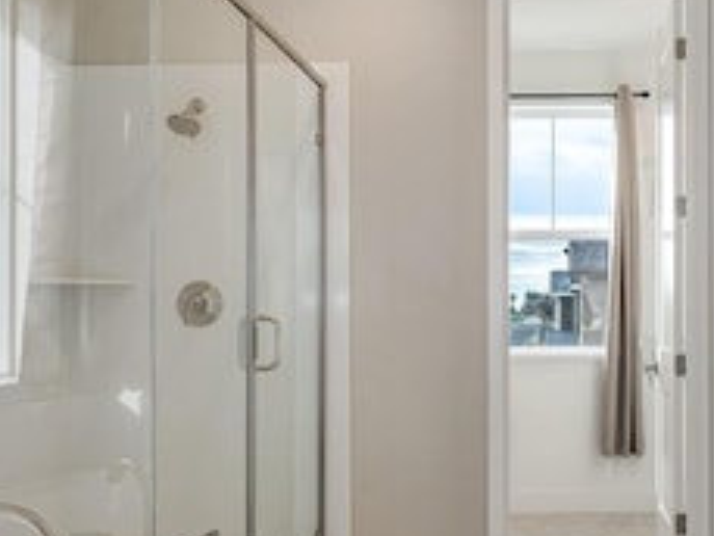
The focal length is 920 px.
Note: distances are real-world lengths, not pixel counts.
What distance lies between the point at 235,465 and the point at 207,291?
0.53 metres

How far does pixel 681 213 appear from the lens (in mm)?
3252

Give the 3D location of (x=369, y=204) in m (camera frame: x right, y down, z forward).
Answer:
(0.07, -0.23, 3.49)

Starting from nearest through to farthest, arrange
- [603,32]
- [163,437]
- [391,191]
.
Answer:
[163,437], [391,191], [603,32]

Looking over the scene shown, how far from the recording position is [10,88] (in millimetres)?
2730

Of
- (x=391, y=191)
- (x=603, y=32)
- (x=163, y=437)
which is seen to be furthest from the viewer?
(x=603, y=32)

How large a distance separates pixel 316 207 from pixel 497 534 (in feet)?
4.44

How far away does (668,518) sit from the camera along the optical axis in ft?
11.3

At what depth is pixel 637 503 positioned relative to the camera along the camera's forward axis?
4887 mm

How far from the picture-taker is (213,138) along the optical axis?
2744mm

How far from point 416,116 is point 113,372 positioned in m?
1.52

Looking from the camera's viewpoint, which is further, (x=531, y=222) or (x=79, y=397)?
(x=531, y=222)

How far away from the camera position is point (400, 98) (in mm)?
3478

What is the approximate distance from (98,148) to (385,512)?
1.63 m

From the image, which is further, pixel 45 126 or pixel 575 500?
pixel 575 500

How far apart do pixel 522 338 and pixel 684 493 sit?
216 centimetres

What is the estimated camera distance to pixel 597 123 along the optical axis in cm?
523

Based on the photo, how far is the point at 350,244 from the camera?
138 inches

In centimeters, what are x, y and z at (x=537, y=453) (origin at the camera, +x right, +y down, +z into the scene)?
(102, 105, 508)

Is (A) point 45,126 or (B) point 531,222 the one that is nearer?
(A) point 45,126

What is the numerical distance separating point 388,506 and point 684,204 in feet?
5.11

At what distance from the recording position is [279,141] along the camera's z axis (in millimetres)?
3169

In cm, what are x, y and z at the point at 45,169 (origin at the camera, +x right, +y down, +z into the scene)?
(-75, -24, 263)
